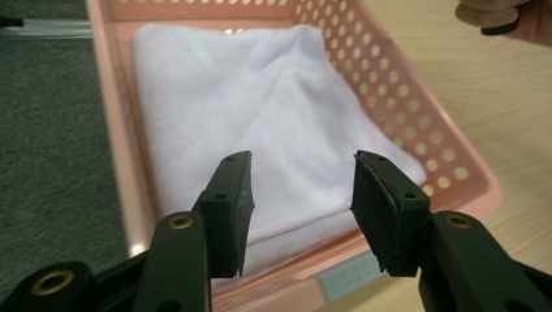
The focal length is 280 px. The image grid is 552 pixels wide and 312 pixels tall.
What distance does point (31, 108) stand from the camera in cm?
84.0

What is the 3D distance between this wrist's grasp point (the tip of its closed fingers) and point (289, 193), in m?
0.080

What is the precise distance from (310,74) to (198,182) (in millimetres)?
140

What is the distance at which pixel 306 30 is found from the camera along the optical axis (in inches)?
10.43

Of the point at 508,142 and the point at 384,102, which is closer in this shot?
the point at 384,102

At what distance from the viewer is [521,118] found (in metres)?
0.386

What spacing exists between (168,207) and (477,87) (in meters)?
0.432

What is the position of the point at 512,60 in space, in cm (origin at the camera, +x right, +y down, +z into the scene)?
(39.8, -15.9, 46.8)

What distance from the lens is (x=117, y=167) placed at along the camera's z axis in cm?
12.2

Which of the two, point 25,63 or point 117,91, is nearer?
point 117,91

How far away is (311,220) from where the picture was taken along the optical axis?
18.2 cm

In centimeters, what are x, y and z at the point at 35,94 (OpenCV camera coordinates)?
(-74.0, -19.0, 86.5)

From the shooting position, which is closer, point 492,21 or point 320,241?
point 320,241

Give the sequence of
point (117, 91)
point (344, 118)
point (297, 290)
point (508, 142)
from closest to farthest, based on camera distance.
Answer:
point (297, 290), point (117, 91), point (344, 118), point (508, 142)

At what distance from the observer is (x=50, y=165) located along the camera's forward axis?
777mm

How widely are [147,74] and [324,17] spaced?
0.185m

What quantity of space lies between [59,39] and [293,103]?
113.9cm

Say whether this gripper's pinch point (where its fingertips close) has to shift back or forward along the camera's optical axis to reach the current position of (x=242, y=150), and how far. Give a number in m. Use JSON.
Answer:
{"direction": "forward", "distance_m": 0.087}

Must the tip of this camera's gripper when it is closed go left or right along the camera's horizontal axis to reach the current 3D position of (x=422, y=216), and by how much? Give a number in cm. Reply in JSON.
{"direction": "right", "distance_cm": 2.6}

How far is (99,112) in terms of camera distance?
2.935 ft

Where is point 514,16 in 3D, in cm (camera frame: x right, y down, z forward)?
(19.3, -11.2, 22.5)

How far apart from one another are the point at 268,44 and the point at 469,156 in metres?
0.178

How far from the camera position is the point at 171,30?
0.728 feet

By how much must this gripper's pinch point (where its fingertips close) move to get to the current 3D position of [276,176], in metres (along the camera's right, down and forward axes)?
(-0.009, 0.008, 0.082)

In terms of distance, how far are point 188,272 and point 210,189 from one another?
0.028 metres

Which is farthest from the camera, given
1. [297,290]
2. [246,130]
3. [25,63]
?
[25,63]

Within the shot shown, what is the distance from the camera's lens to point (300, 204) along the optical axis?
0.187 metres
